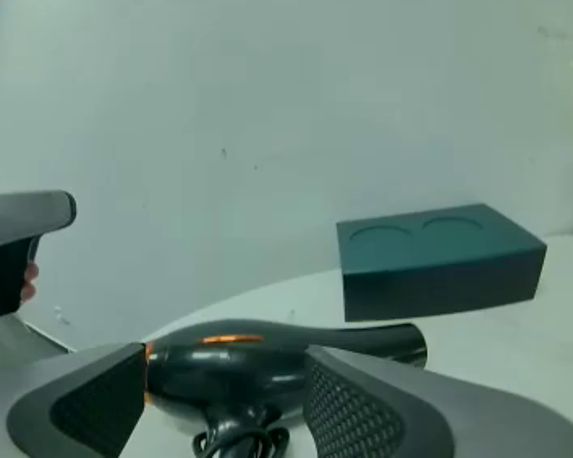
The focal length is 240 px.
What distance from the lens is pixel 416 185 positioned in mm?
363

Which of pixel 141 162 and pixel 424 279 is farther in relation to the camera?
pixel 141 162

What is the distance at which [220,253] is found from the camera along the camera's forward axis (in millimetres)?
496

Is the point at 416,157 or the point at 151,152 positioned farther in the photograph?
the point at 151,152

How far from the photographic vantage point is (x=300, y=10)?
0.30 meters

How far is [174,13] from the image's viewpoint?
1.069ft

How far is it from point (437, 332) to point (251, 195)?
1.116 ft

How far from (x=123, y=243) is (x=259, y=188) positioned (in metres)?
0.43

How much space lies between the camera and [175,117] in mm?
407

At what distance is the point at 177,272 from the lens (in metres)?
0.55

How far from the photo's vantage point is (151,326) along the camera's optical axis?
67.4 centimetres

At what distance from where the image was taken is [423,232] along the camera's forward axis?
306mm

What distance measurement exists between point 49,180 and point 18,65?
1.520 ft

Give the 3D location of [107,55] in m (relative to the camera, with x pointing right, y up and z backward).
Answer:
(-0.370, 0.395, -0.376)

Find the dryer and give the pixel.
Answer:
(253, 368)

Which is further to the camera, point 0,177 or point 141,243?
point 0,177

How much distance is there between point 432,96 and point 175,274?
61.6cm

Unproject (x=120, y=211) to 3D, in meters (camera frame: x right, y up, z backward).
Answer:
(-0.420, 0.048, -0.529)
